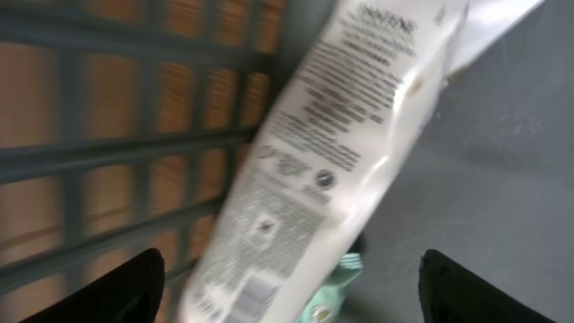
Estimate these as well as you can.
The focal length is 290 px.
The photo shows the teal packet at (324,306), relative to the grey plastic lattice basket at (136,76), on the right.
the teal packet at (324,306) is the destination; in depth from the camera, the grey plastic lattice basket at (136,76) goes farther
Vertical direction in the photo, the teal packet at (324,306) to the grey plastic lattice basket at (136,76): up.
